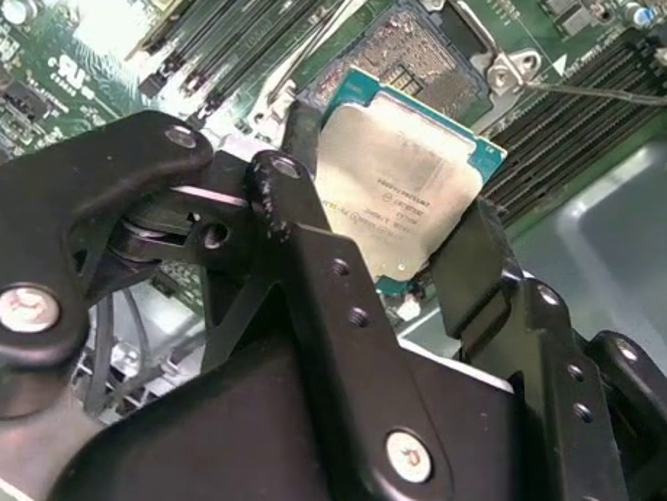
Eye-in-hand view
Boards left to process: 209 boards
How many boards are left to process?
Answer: There are 209 boards left to process.
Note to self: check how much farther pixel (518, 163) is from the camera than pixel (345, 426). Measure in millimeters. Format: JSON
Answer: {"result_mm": 178}
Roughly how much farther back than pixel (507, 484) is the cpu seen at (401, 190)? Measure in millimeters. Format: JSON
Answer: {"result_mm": 66}
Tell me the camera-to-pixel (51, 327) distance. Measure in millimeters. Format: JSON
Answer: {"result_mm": 62}
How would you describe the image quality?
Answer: Brightly lit but slightly soft and grainy.
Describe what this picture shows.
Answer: A black robotic gripper holds a computer processor near an empty socket on a green circuit board.
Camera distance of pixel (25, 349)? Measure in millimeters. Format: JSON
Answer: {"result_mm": 58}
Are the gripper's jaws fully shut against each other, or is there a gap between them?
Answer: The jaws are partly open, with a gap between them taken up by a processor chip.
